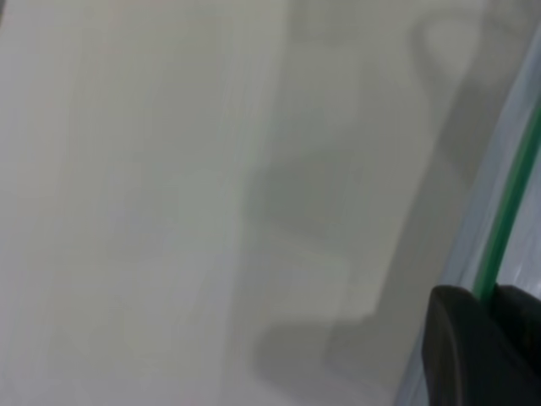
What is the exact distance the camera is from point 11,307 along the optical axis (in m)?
0.255

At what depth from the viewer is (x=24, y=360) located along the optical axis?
0.246 m

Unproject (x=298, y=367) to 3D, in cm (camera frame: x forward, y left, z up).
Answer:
(23.1, -1.0, -7.0)

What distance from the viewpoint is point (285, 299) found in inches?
9.40

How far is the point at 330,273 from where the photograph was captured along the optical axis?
23.8 cm

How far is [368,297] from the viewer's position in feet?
0.767

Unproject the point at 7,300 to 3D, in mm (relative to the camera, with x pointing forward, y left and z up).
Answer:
(256, 132, -45)

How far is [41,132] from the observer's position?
276 mm

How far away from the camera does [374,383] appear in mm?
225

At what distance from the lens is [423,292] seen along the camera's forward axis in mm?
230
